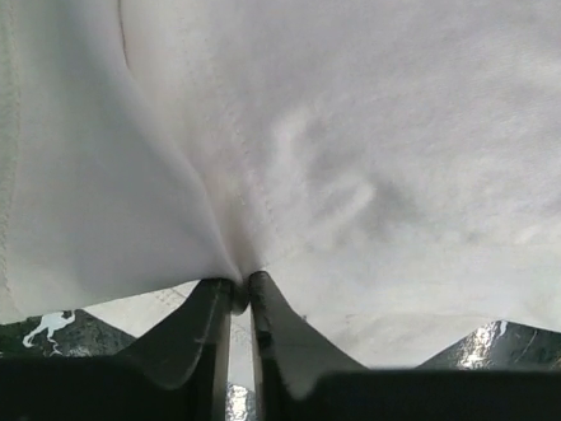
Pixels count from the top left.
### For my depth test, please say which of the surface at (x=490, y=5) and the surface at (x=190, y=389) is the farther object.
surface at (x=490, y=5)

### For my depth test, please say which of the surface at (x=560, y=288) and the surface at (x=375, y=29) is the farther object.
surface at (x=560, y=288)

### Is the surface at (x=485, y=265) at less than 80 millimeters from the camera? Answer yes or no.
no

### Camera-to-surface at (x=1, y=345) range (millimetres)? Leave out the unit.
179

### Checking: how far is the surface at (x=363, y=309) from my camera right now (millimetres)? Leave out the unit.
207

